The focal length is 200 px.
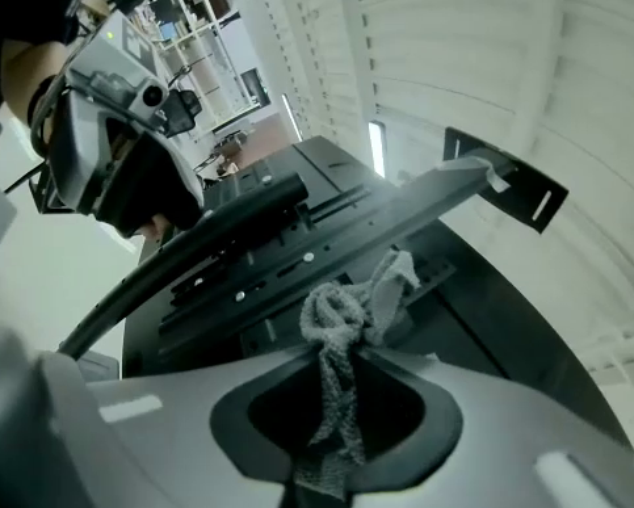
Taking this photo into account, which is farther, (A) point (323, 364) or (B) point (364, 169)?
(B) point (364, 169)

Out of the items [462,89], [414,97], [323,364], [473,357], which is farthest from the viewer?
[414,97]

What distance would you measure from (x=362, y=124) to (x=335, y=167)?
2.163m

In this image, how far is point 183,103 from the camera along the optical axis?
5.535 ft

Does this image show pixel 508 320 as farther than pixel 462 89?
No

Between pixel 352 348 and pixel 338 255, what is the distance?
0.125 meters

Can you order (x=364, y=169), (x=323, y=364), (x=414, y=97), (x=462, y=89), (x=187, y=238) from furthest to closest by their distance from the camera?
(x=414, y=97)
(x=462, y=89)
(x=364, y=169)
(x=187, y=238)
(x=323, y=364)

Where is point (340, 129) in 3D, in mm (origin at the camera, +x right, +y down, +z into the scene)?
(365, -2154, 3051)

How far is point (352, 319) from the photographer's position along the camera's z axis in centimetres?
10.3

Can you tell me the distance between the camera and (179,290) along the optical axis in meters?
0.340

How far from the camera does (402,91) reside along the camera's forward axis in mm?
1436

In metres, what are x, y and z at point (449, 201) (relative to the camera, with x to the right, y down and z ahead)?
(0.162, -0.064, 0.207)

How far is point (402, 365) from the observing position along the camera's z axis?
0.073 meters

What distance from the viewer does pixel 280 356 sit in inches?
3.44

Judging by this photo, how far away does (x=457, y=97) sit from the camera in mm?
993

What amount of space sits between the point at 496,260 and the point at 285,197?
2042mm

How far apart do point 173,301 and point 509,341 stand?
20.90 inches

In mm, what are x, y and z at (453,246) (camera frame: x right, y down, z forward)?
(231, -12, 291)

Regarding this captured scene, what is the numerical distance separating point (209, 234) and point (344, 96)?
3.082 meters

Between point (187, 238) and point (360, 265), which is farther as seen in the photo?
point (187, 238)

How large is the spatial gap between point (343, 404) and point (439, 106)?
194.7 centimetres

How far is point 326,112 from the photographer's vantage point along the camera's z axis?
3181 millimetres

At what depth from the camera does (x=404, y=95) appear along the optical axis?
1.441 meters
